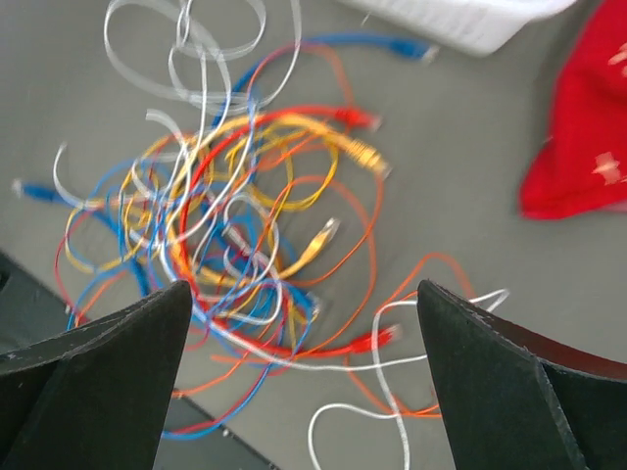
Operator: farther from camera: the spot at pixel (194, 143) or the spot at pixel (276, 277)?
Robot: spot at pixel (194, 143)
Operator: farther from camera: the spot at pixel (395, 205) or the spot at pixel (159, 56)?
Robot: spot at pixel (159, 56)
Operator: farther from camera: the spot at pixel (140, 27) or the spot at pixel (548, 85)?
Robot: spot at pixel (140, 27)
